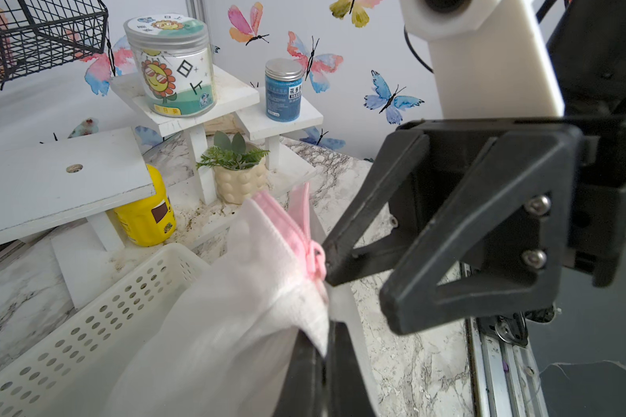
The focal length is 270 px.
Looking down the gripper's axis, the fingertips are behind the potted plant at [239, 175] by 37.5 cm.
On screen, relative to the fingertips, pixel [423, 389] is lower.
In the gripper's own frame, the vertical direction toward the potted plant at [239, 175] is down.
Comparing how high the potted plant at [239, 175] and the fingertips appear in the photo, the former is higher.
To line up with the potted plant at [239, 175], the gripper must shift left.
